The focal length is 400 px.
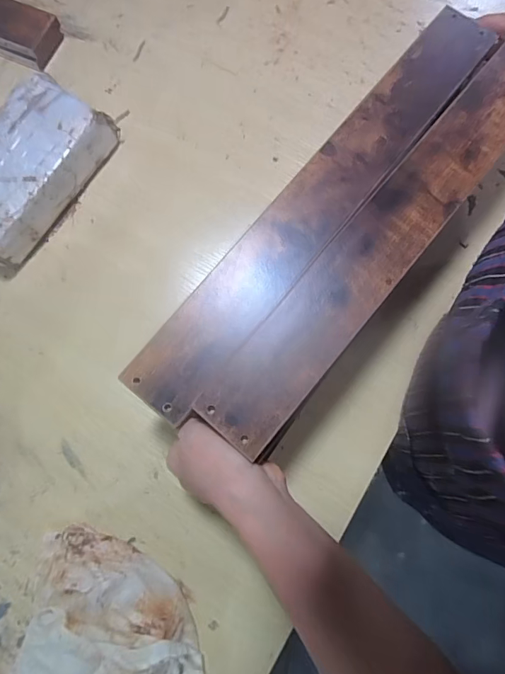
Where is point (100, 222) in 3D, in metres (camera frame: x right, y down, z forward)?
(-0.187, -0.142, 0.490)

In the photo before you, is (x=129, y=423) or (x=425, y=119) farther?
(x=129, y=423)

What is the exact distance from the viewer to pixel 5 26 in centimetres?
50.1

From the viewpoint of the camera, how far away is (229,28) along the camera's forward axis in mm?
533

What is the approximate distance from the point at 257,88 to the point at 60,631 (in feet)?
2.089

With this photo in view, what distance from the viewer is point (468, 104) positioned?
1.088 feet

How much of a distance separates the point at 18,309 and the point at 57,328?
5.1 cm

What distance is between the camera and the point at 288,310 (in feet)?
1.015

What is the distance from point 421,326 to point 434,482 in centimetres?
16.7

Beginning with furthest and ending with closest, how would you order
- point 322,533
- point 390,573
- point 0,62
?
point 390,573 → point 0,62 → point 322,533

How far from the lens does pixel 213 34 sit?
531 mm

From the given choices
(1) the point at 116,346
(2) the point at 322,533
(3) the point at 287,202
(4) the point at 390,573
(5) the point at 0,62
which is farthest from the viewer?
(4) the point at 390,573

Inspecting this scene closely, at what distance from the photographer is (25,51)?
19.90 inches

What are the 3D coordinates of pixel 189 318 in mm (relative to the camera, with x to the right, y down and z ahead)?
(-50, -15, 325)

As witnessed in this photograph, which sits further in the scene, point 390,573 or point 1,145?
point 390,573

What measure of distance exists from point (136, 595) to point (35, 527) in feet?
0.433

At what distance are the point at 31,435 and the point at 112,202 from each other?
11.21 inches

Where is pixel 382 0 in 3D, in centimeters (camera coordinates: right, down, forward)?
(18.7, -48.3, 53.5)

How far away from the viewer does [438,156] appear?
324mm

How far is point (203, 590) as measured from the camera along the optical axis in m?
0.425

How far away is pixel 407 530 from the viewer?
130.5cm

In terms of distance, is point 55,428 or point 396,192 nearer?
point 396,192

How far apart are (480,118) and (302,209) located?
6.84 inches
